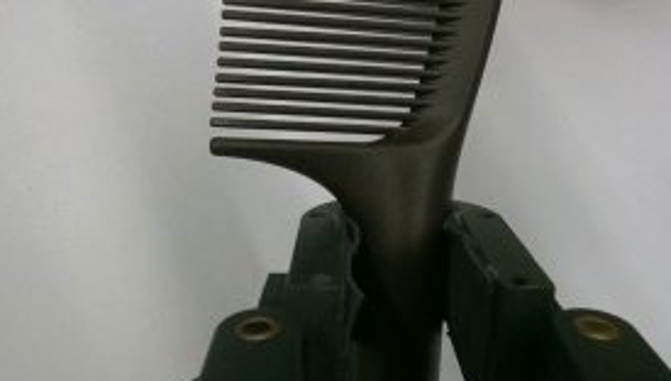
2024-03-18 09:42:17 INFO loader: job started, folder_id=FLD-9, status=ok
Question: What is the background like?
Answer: The background is a plain, pale grey-white surface.

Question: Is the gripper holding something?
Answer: Yes, it is.

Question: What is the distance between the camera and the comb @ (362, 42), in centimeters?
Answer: 8.4

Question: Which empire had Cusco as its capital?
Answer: Cusco was the capital of the Inca Empire.

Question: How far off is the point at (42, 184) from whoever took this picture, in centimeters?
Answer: 18.9

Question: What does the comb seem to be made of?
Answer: The comb seems to be made of plastic.

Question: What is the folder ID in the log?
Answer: The folder ID in the log is FLD-9.

